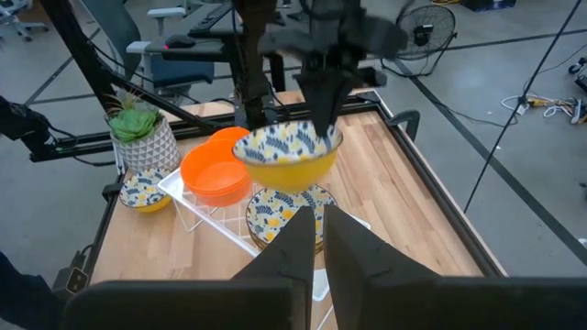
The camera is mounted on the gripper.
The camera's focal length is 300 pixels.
Input: Facing the lens head-on, would the potted green plant be off to your right or left?
Output: right
Input: Would cropping away the right half of this picture keep the potted green plant in view?
Output: yes
